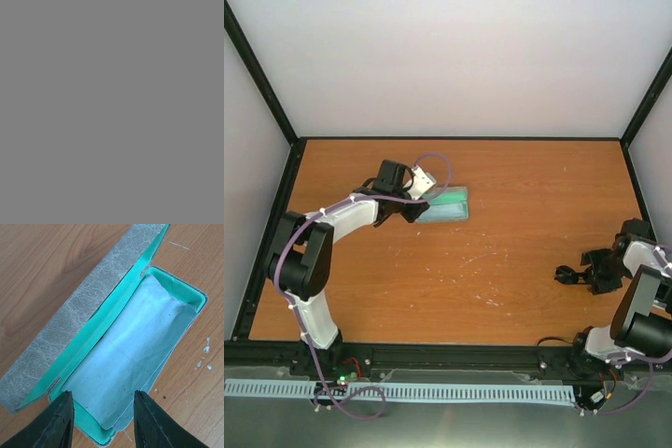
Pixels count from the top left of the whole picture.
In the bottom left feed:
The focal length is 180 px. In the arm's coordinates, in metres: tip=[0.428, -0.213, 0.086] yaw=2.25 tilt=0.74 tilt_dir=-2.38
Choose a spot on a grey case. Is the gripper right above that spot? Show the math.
Grey case: at (93, 308)
Going straight down, the gripper lands at: (109, 400)
Error right in the image: about -0.005 m
Error up in the image: about 0.051 m
Image right, in the arm's axes = (cos(yaw), sin(yaw)) = (cos(2.25), sin(2.25)) = (-0.628, 0.778)
Image up, in the arm's axes = (-sin(yaw), cos(yaw)) = (-0.778, -0.628)
Move = error right * image right + error up * image up = -0.005 * (-0.628, 0.778) + 0.051 * (-0.778, -0.628) = (-0.037, -0.036) m
New position = tip + move = (0.428, -0.213) + (-0.037, -0.036) = (0.391, -0.249) m
Length of the move = sqrt((-0.037)^2 + (-0.036)^2) = 0.052 m
Lined up (within 0.02 m)? 0.052 >= 0.02, so no
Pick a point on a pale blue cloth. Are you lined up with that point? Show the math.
Pale blue cloth: at (130, 350)
Going straight down, the gripper lands at: (109, 400)
Error right in the image: about 0.020 m
Error up in the image: about 0.044 m
Image right, in the arm's axes = (cos(yaw), sin(yaw)) = (cos(2.25), sin(2.25)) = (-0.628, 0.778)
Image up, in the arm's axes = (-sin(yaw), cos(yaw)) = (-0.778, -0.628)
Move = error right * image right + error up * image up = 0.020 * (-0.628, 0.778) + 0.044 * (-0.778, -0.628) = (-0.047, -0.012) m
New position = tip + move = (0.428, -0.213) + (-0.047, -0.012) = (0.381, -0.225) m
Length of the move = sqrt((-0.047)^2 + (-0.012)^2) = 0.049 m
Lined up (within 0.02 m)? 0.049 >= 0.02, so no
